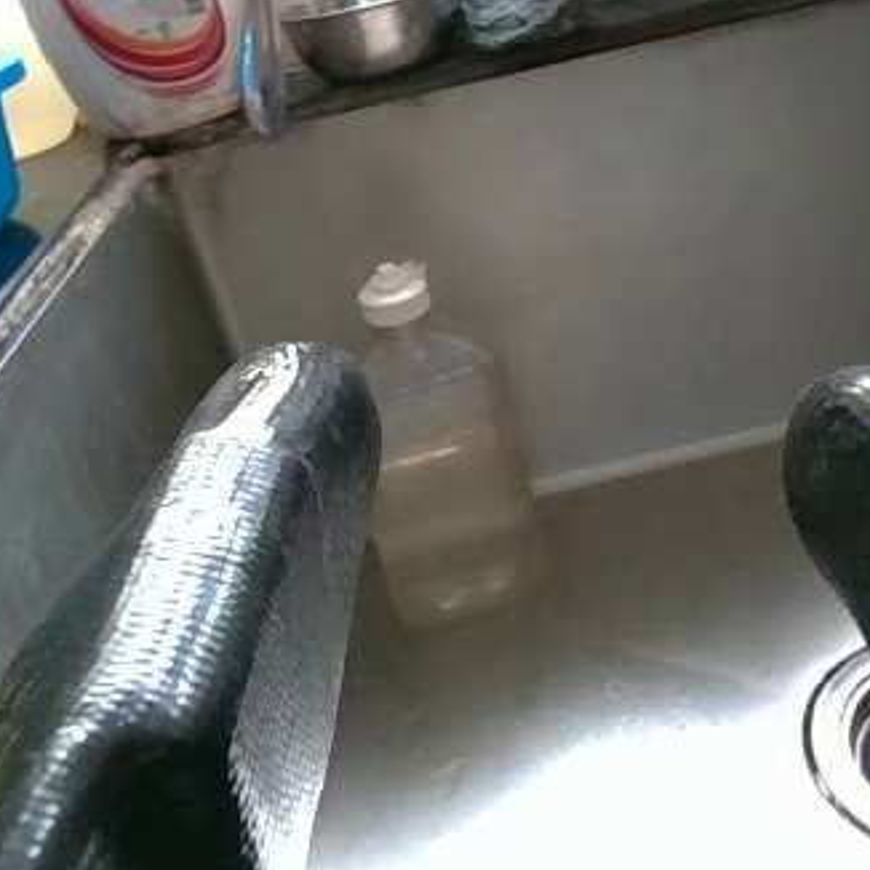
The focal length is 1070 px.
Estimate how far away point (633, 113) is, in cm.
50.5
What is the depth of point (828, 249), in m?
0.54
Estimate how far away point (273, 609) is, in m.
0.06
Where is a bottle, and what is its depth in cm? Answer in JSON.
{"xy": [457, 543], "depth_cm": 50.5}
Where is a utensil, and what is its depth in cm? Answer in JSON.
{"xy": [382, 28], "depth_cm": 47.2}
